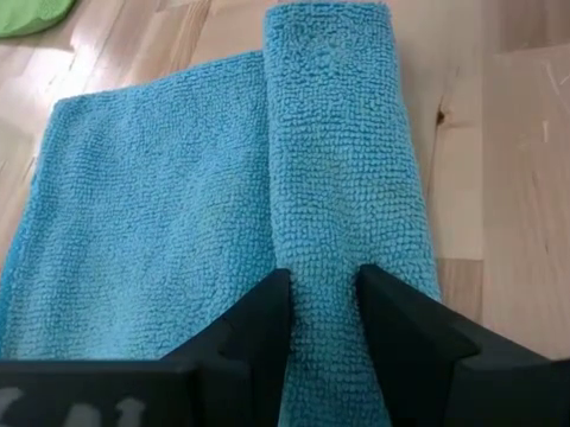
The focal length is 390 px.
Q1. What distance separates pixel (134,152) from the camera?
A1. 6.6 inches, roughly.

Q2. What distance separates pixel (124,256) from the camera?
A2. 5.9 inches, roughly.

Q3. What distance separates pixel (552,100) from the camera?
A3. 4.7 inches, roughly.

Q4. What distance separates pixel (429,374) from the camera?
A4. 2.5 inches, roughly.

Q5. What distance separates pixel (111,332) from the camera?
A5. 5.4 inches, roughly.

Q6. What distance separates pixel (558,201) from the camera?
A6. 4.2 inches, roughly.

